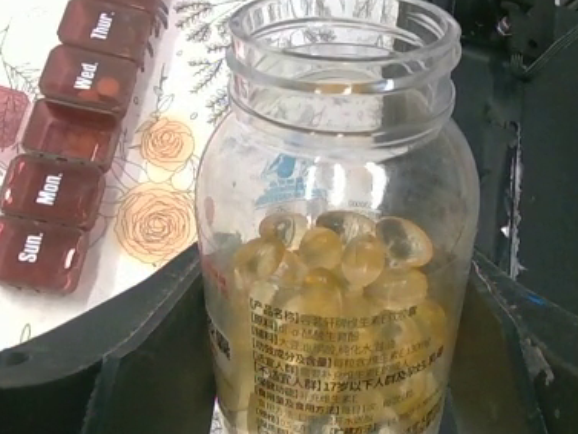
**From where the camera is, is pixel <85, 78> the more distant one compared to pixel <55, 414>?
Options: Yes | No**
Yes

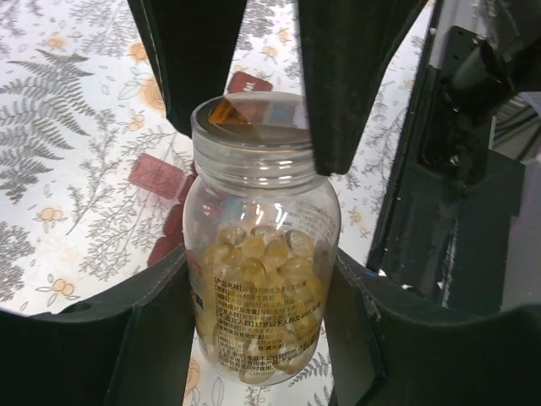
**From where the camera is, is pixel <487, 244> the more distant one compared to pixel <67, 231>?
Options: No | Yes**
Yes

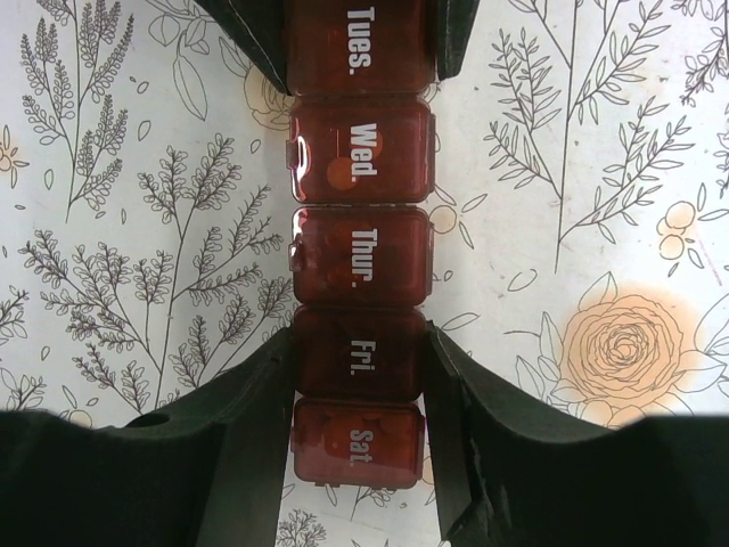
**From where the camera is, is pixel <330, 141> the more distant one compared to pixel <690, 256>?
Options: Yes | No**
No

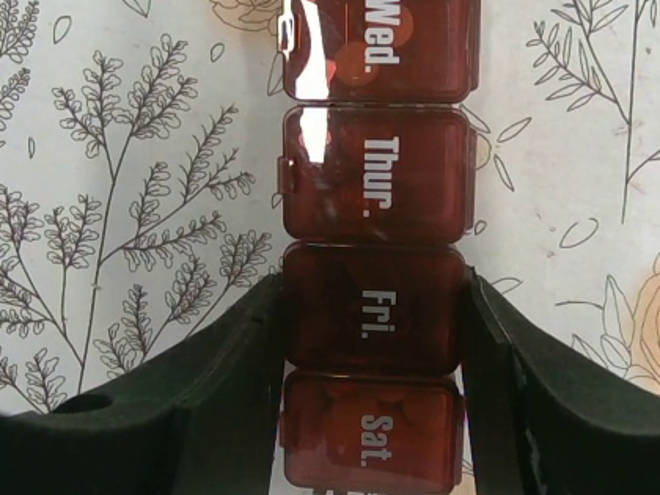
**From where the camera is, is pixel <618, 329> the more distant one compared to pixel <179, 465>?
Options: Yes | No**
Yes

